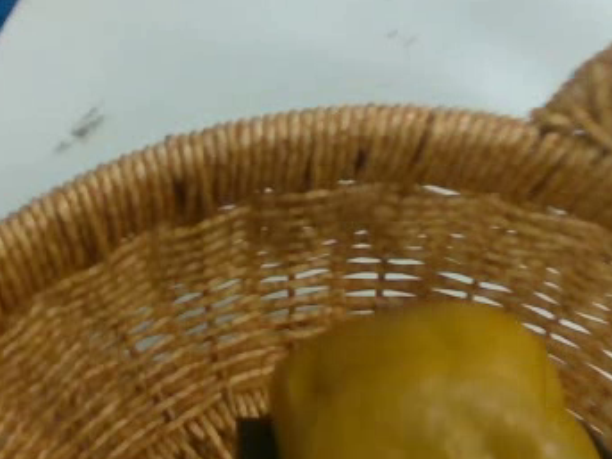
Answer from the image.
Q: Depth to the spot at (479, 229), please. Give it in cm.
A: about 25.7 centimeters
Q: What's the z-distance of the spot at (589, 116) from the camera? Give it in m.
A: about 0.227 meters
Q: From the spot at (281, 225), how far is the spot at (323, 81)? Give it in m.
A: about 0.091 meters
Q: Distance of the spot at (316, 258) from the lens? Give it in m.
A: about 0.266 meters
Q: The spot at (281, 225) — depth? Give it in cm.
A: about 25.4 centimeters
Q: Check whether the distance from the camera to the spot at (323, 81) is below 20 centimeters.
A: nope
